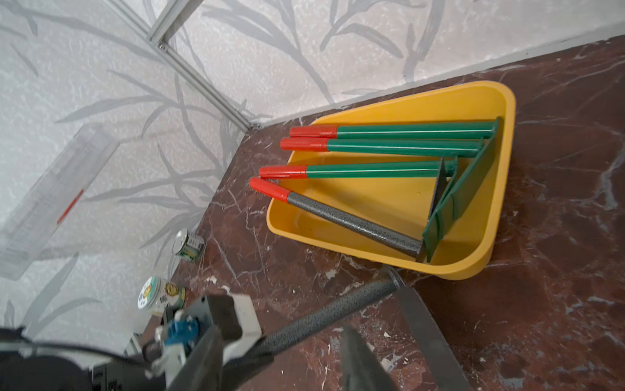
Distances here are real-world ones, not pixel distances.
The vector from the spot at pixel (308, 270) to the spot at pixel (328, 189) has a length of 15 cm.
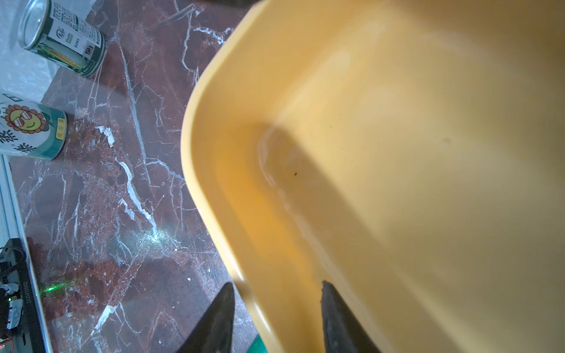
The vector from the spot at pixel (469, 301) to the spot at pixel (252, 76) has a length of 17 cm.
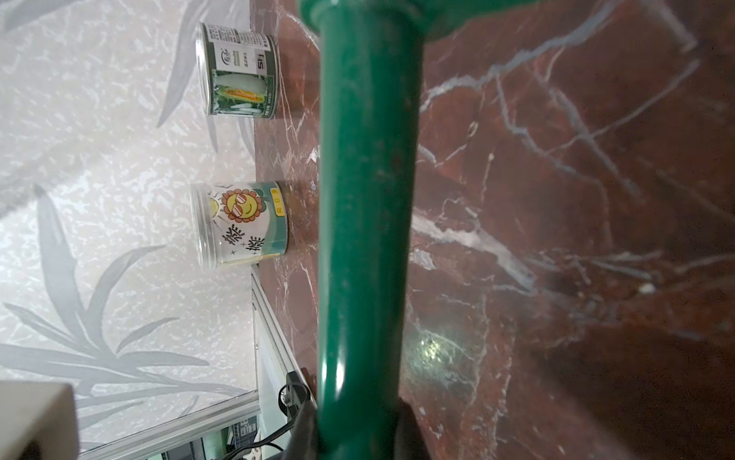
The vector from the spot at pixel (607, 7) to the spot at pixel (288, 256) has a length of 30 cm.
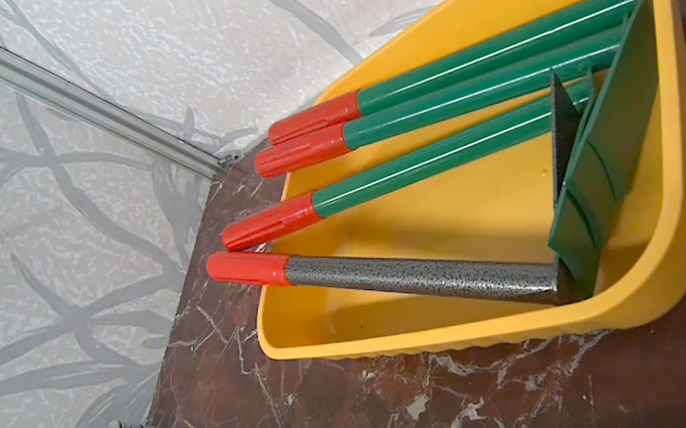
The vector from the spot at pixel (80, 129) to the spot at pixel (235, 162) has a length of 23 cm.
